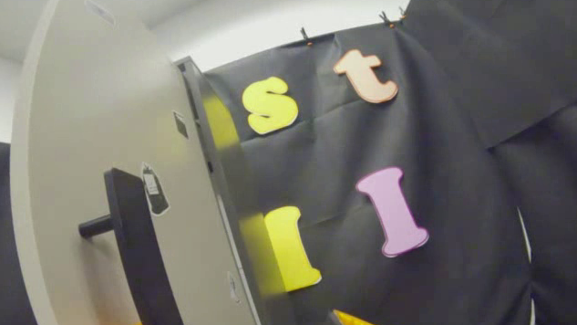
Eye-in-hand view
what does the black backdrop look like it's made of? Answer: thin fabric or plastic sheeting
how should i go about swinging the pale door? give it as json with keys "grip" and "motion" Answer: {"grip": "hold the black handle firmly", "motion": "swing it slowly and smoothly on its hinge"}
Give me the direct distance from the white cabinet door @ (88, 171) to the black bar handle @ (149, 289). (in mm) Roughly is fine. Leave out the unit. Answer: 92
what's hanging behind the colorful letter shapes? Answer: a dark sheet
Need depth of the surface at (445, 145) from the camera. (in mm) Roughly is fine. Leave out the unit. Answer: 973
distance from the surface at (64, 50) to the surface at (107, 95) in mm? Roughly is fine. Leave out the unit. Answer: 60
